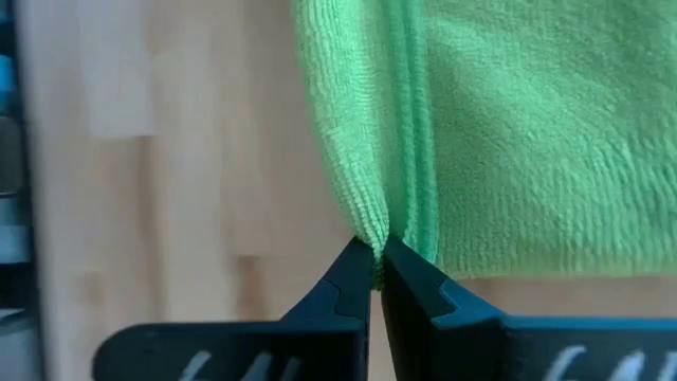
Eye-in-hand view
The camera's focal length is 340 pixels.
Input: Tell me how far into the scene the spot at [34, 53] sits, measured from the camera. Use centimetres.
Output: 18.9
Input: Need depth of the spot at [308, 175] from the camera. Use centimetres.
Output: 12.9
Input: What's the distance to the spot at [47, 191] from the camera position in centimetres?
Output: 19.2
Input: Depth check: which is nearer the camera, the spot at [351, 174] or the spot at [171, 302]?
Output: spot at [351, 174]
Input: Can you tell me which is farther away, the spot at [355, 147] or the spot at [193, 78]?
Output: spot at [193, 78]
